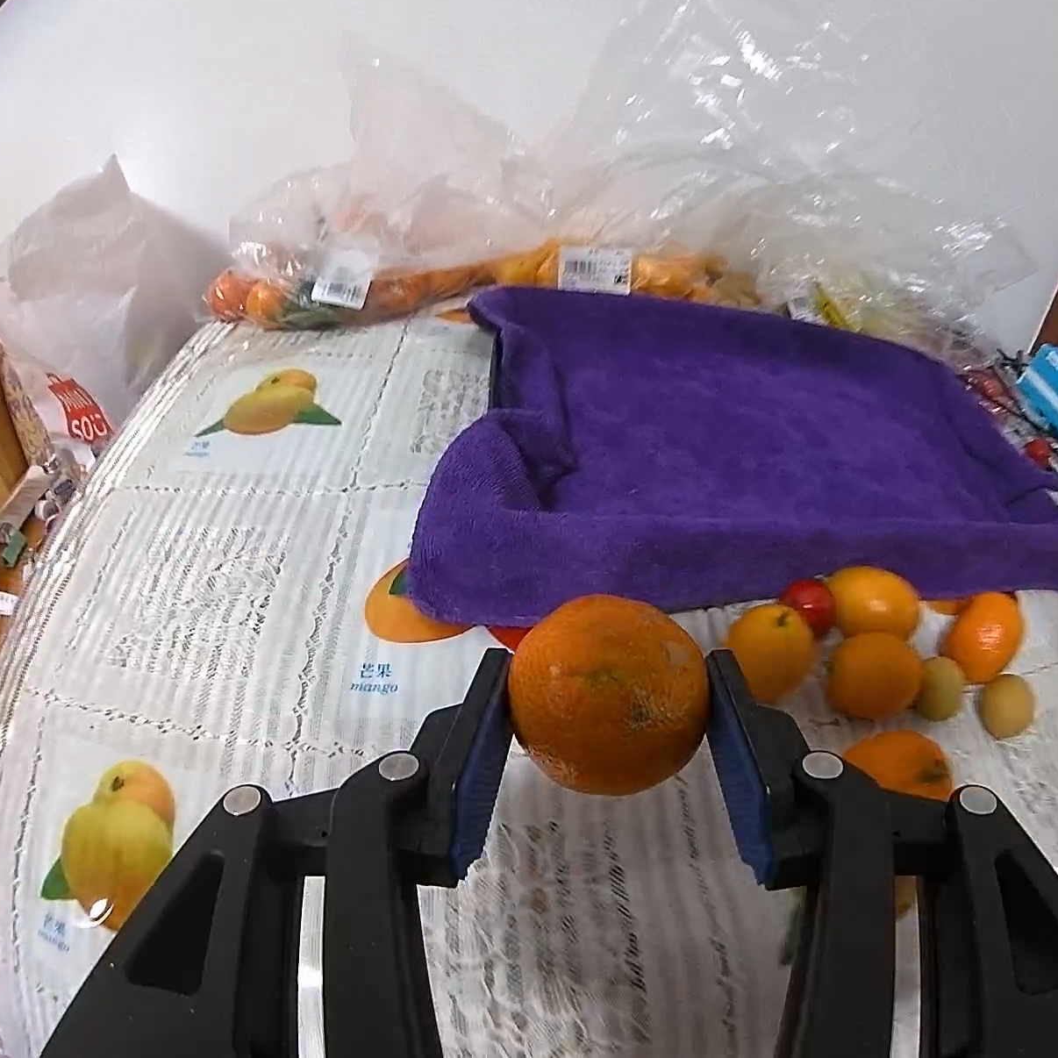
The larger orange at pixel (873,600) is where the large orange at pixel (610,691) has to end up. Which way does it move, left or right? Right
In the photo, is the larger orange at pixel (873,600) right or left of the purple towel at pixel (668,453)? Right
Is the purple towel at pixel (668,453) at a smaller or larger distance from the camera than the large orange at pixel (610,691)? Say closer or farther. Farther
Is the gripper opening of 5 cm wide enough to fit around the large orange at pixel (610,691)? Yes
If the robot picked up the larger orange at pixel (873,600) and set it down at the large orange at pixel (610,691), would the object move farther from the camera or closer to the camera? Closer
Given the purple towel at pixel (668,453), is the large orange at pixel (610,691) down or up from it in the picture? Down
